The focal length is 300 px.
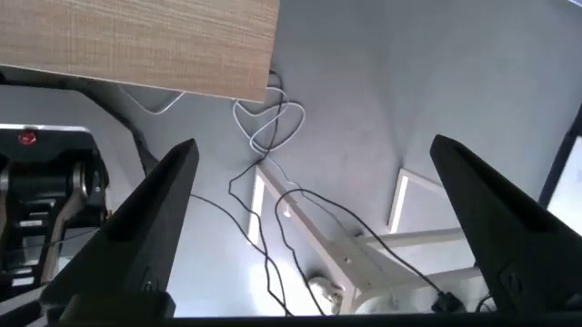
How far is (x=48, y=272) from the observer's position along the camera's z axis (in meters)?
0.680

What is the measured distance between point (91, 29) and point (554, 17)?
2256 mm

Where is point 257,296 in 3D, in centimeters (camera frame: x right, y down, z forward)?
(-14.9, 62.5, 138.1)

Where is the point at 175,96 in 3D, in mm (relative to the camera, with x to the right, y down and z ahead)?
(-383, -221, 1001)

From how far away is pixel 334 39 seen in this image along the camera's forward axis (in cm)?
118.4

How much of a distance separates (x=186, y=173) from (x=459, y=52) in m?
1.692

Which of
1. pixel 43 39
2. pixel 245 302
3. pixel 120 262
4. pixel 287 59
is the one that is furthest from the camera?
pixel 245 302

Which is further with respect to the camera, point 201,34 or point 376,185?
point 376,185

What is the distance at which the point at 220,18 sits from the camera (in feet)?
1.016

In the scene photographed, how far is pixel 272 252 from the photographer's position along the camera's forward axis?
4.429 feet

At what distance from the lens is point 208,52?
0.316m

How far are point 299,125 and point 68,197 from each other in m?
0.811

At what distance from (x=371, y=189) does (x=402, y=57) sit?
2.062 feet

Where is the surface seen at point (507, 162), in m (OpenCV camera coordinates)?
(1.339, 0.000, 1.818)

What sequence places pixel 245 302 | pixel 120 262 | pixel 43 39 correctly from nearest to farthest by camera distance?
pixel 120 262 < pixel 43 39 < pixel 245 302

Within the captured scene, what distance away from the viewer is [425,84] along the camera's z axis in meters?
1.419

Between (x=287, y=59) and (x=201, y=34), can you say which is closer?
(x=201, y=34)

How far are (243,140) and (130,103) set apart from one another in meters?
0.407

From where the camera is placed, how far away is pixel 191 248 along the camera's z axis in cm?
120.9

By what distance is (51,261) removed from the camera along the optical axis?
2.292 feet

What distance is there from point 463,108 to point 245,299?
1461 millimetres

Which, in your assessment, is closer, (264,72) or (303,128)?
(264,72)

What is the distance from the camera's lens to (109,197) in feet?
2.875
